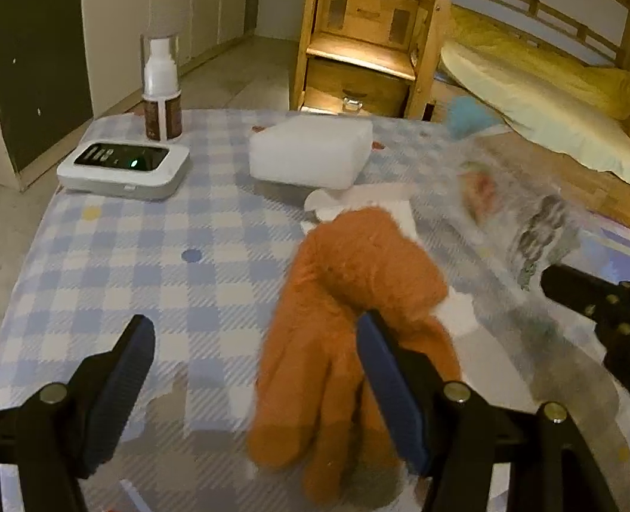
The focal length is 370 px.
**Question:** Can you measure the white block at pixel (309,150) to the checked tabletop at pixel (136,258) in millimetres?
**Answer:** 125

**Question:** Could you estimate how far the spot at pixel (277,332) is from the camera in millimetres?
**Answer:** 168

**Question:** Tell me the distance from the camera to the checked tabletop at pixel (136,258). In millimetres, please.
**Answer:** 192

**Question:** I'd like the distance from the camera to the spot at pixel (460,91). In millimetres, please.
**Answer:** 1141

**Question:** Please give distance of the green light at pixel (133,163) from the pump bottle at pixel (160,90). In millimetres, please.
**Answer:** 72

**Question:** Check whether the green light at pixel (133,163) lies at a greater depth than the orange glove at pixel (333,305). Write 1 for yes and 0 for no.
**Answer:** 1

